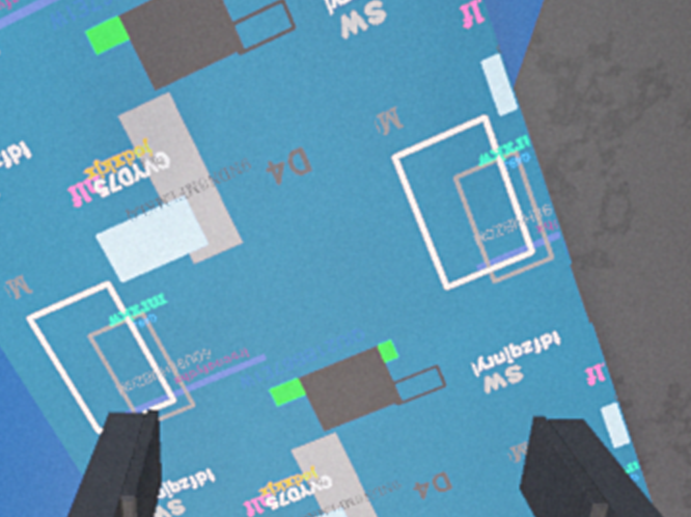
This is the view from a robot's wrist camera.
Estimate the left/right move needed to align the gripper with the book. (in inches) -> 0.7 in left
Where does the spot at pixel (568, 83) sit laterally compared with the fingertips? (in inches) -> 2.4 in right
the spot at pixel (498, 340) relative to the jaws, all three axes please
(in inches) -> 1.8 in right, 0.0 in up, 1.5 in forward
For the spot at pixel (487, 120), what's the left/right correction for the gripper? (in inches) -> 1.5 in right
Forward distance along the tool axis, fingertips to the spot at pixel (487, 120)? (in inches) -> About 1.6 in
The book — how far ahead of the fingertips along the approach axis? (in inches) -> About 1.5 in
